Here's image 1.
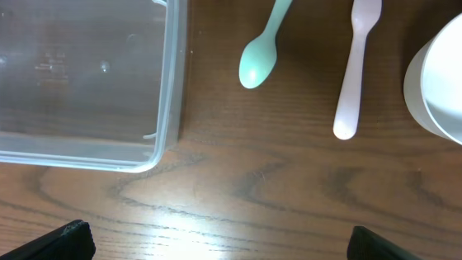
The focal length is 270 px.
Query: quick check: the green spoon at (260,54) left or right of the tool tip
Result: I'd say right.
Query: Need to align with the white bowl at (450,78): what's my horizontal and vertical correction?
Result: Shift 0.224 meters to the right and 0.025 meters up.
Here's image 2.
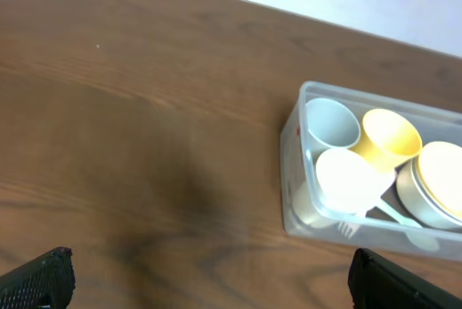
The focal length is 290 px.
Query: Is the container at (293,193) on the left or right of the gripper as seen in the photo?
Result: Right, as far as I can tell.
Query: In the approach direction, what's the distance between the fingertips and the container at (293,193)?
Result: 0.223 meters along the approach axis.
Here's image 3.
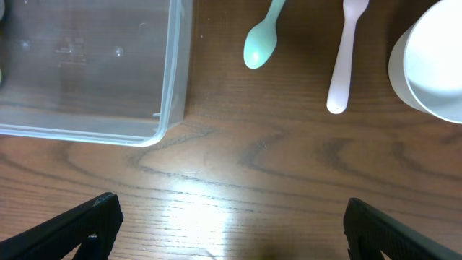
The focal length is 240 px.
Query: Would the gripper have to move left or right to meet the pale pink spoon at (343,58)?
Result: Right, that's it.
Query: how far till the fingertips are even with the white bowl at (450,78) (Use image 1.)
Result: Close to 0.189 meters.
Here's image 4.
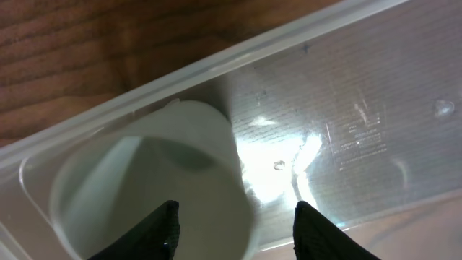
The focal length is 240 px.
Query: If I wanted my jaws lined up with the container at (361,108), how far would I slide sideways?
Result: 0.087 meters to the right or so.
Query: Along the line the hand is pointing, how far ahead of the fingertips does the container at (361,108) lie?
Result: 0.081 meters ahead.
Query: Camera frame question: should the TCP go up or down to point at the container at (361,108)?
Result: Up from the camera's view.
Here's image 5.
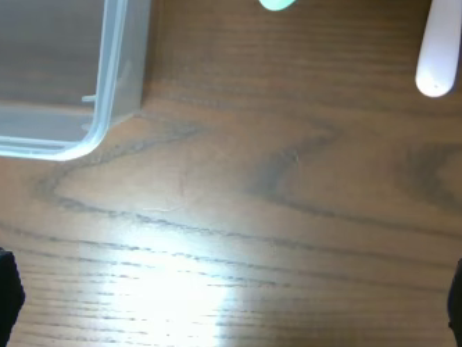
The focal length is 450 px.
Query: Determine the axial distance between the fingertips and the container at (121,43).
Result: 0.200 meters in the pointing direction.
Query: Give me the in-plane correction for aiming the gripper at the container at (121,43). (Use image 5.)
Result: Adjust 0.067 meters to the left and 0.002 meters up.
